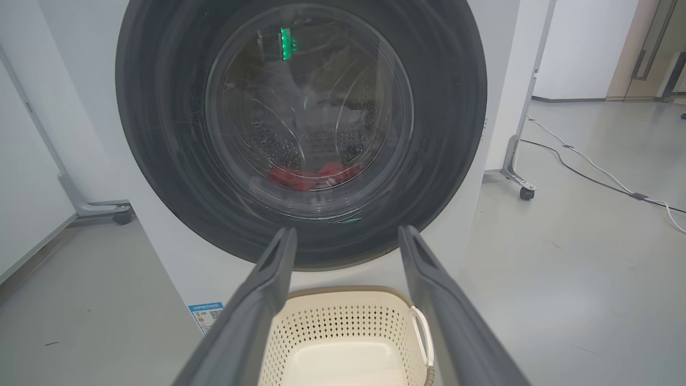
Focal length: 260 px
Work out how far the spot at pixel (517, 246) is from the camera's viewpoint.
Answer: 77.9 centimetres
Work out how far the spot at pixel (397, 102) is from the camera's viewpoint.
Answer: 36.8 centimetres
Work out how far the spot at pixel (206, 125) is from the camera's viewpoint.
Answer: 34.4 centimetres
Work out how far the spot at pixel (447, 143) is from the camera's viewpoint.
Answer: 36.0 centimetres
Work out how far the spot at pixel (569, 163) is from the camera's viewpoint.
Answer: 127.8 centimetres
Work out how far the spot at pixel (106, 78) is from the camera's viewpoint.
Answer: 29.1 centimetres
